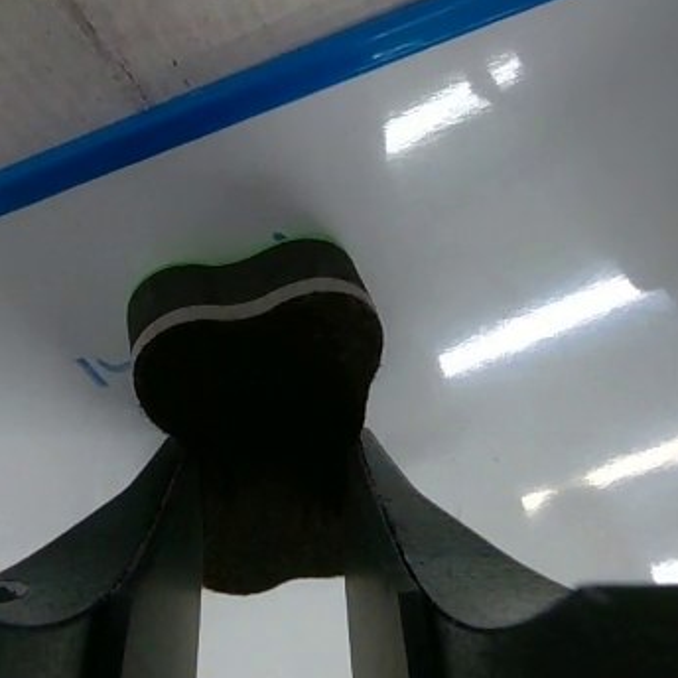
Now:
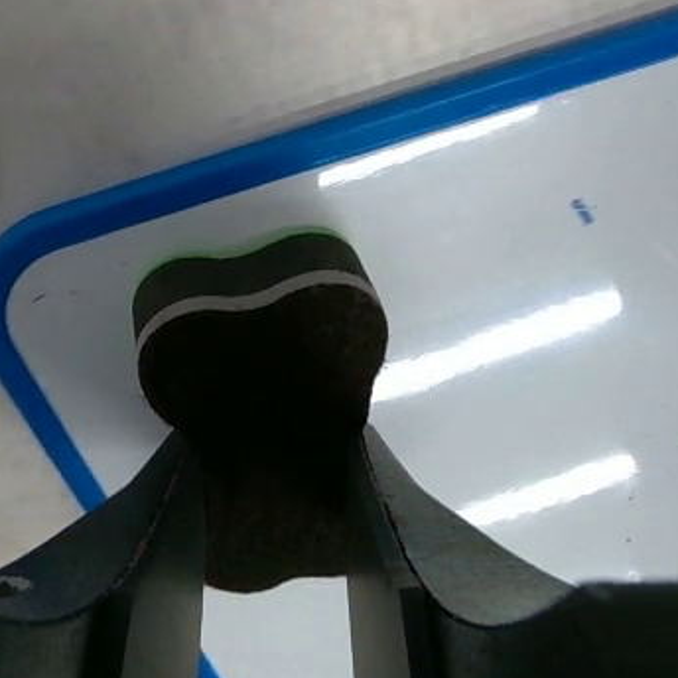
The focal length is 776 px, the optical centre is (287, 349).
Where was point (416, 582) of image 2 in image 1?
on the gripper
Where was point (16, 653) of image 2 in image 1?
on the gripper
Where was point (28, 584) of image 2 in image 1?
on the gripper
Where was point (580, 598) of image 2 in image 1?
on the gripper
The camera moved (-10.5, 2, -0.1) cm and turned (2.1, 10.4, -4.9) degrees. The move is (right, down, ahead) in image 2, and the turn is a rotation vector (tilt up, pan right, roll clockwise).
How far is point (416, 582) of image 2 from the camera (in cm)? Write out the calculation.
In image 1: it moves with the camera, so can't triangulate
Depth by eye ~ 7.5 cm
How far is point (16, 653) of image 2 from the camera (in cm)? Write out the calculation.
In image 1: it moves with the camera, so can't triangulate
Depth by eye ~ 4.5 cm
